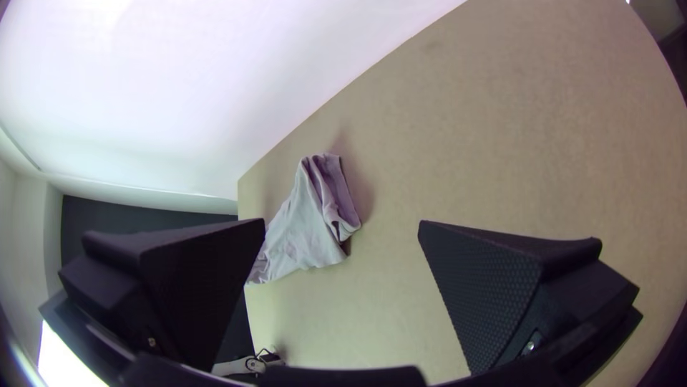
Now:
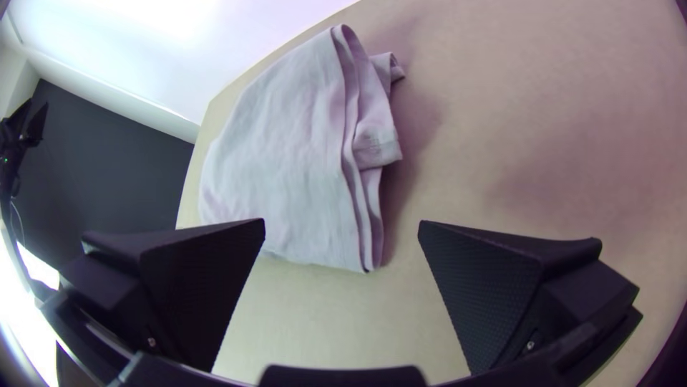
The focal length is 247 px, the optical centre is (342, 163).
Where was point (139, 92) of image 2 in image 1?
[172, 188]
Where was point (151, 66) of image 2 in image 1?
[183, 168]
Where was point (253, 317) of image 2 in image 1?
[325, 304]
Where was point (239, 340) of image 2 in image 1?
[320, 326]
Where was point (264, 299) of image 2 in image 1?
[329, 291]
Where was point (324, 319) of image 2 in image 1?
[359, 283]
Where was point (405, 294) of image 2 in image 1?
[385, 256]
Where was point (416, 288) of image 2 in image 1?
[388, 252]
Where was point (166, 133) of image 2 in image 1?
[198, 213]
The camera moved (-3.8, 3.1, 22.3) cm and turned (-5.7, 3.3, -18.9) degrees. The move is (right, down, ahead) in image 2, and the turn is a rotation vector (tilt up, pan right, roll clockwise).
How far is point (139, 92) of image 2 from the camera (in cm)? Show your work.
Match in image 1: (172, 188)
Lens distortion: too large to triangulate
Depth by eye ≈ 73.2 cm
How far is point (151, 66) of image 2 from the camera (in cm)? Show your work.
Match in image 1: (183, 168)
Lens distortion: too large to triangulate
Depth by eye ≈ 53.3 cm
